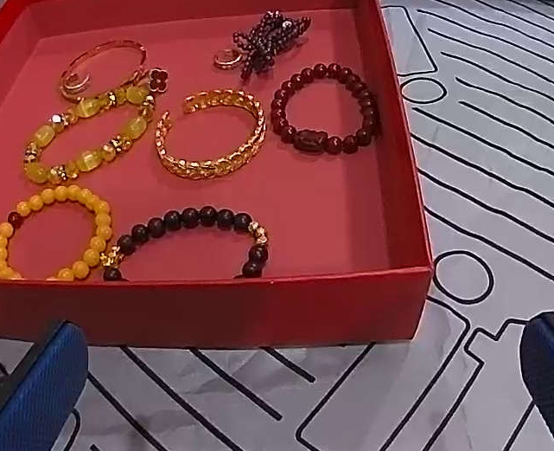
Let me know the depth of the spot at pixel <187, 16>. It's roughly 340 millimeters from the lens.
Does the gap between the lens and the spot at pixel <446, 86> exceed 600 millimeters? Write 1 for yes and 0 for no. 0
how far between the spot at pixel <353, 276> and the spot at pixel <222, 147> About 133 millimeters.
The spot at pixel <353, 276> or the spot at pixel <222, 147>, farther from camera? The spot at pixel <222, 147> is more distant.
In terms of depth, which comes first from the camera: the spot at pixel <68, 445> or the spot at pixel <15, 340>? Going with the spot at pixel <68, 445>.
So how far away from us is the spot at pixel <171, 56> in this picture? About 319 millimeters from the camera.
Please estimate how far the spot at pixel <15, 340> lies from the spot at pixel <68, 445>. About 54 millimeters apart.
